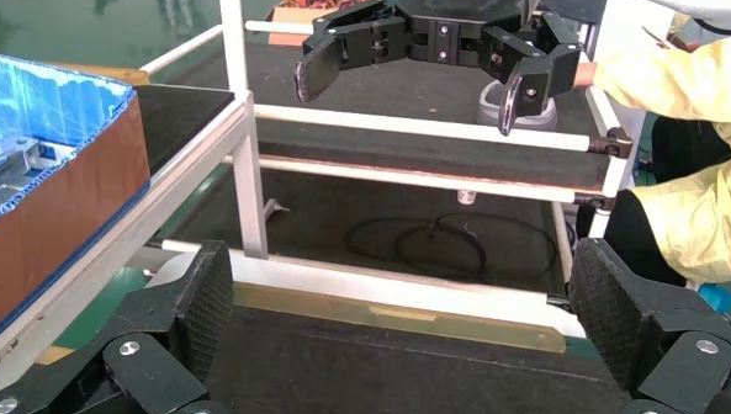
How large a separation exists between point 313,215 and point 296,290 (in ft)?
2.849

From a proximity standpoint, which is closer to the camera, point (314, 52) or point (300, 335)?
point (314, 52)

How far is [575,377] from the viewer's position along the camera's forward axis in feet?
1.867

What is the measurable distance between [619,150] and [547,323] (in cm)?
53.0

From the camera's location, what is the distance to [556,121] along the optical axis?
115.8 cm

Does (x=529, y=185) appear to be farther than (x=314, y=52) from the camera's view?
Yes

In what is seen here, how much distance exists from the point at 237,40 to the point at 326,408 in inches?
17.78

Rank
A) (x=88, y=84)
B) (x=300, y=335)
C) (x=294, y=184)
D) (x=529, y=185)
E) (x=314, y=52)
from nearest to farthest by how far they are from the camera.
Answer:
1. (x=314, y=52)
2. (x=88, y=84)
3. (x=300, y=335)
4. (x=529, y=185)
5. (x=294, y=184)

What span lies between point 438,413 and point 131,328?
46.6 centimetres

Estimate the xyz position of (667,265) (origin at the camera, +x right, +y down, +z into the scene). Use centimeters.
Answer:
(77.8, 15.2, 136.2)

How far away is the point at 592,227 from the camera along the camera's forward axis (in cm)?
109.0

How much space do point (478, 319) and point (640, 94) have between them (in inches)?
29.73

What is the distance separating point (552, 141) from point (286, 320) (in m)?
0.670

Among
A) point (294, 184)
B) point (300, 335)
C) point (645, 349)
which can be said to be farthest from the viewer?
point (294, 184)

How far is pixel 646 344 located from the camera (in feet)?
0.382

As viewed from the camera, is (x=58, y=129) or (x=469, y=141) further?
(x=469, y=141)

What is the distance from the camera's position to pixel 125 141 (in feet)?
1.336

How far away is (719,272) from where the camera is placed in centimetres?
130.4

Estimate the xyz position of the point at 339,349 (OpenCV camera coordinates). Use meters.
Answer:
(-0.029, 0.159, 0.591)

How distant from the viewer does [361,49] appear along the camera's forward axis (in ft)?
1.036

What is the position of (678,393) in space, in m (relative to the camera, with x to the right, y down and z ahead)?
(0.053, 0.032, 0.088)

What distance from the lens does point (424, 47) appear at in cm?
32.7

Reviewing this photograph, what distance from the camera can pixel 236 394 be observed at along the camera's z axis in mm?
534
